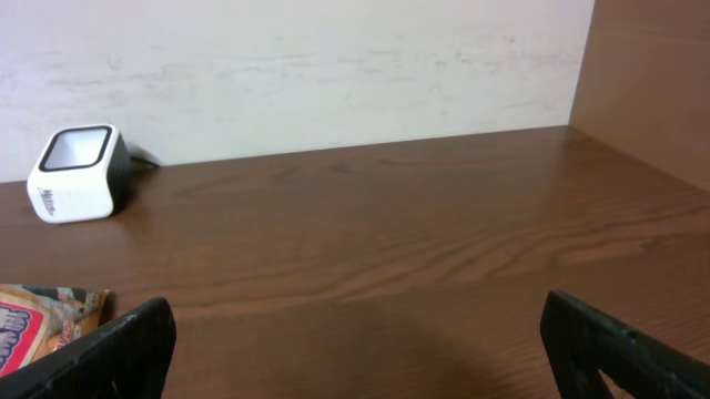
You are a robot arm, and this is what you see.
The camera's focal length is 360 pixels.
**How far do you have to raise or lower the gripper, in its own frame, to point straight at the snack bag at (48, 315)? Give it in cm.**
down by 11.4cm

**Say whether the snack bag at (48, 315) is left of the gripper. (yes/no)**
yes

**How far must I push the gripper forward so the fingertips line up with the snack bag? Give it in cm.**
12.7cm

